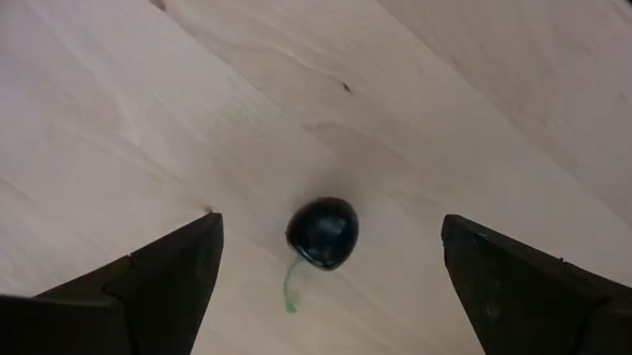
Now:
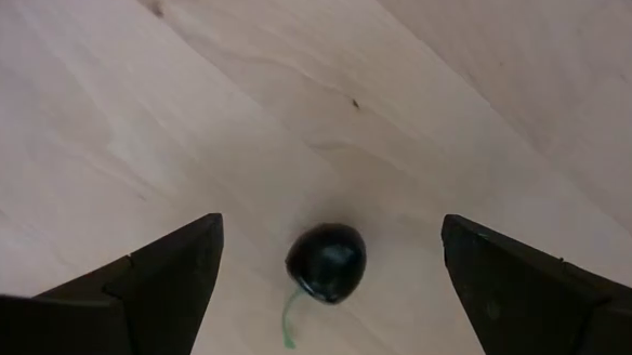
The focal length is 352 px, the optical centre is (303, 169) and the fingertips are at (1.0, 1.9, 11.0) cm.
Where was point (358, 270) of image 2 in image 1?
[352, 239]
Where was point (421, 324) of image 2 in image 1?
[410, 286]
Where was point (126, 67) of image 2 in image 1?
[134, 59]
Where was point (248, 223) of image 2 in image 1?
[251, 201]
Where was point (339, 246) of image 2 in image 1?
[334, 217]
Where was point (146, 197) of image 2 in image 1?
[159, 179]
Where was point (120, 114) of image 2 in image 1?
[131, 103]
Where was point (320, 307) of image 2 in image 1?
[318, 273]
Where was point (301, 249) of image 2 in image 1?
[299, 221]
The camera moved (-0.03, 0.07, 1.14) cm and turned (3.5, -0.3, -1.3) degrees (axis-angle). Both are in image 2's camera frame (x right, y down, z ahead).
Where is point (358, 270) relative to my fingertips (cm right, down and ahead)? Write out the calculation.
Match in image 1: (352, 239)
Lens distortion: small
Corrected for the turn = (352, 239) rotated by (-3.5, 0.3, 1.3) degrees = (353, 263)
Shift in y = 263 - 270 = -7 px, too small to triangulate
Depth: about 10.7 cm
Right of the camera = (x - centre x) * depth / focal length = (358 - 303) * 10.7 / 352 = 1.7 cm
Down from the camera = (y - centre y) * depth / focal length = (270 - 169) * 10.7 / 352 = 3.1 cm
From the fingertips = (right, down, depth) - fingertips = (1.7, 3.1, 10.7) - (1.0, 1.9, 11.0) = (0.7, 1.2, -0.3) cm
If I closed now, would that point be between the fingertips? maybe
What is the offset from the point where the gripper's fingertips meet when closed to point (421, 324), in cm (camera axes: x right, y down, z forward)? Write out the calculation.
Match in image 1: (410, 286)
Lens distortion: small
Corrected for the turn = (410, 286) rotated by (-3.5, 0.3, 1.3) degrees = (411, 313)
Shift in y = 313 - 324 = -11 px
Pixels from centre = 313 - 169 = 144 px
Depth = (focal length * move down - pixels from centre * move ahead) / shift = (352 * 0.07 - 144 * 1.14) / (-11) = (24.64 - 164.16) / (-11) = -139.52 / (-11) = 12.7 cm
Right of the camera = (x - centre x) * depth / focal length = (421 - 303) * 12.7 / 352 = 4.3 cm
Down from the camera = (y - centre y) * depth / focal length = (324 - 169) * 12.7 / 352 = 5.6 cm
From the fingertips = (right, down, depth) - fingertips = (4.3, 5.6, 12.7) - (1.0, 1.9, 11.0) = (3.3, 3.7, 1.7) cm
If I closed now, would that point be between the fingertips? no
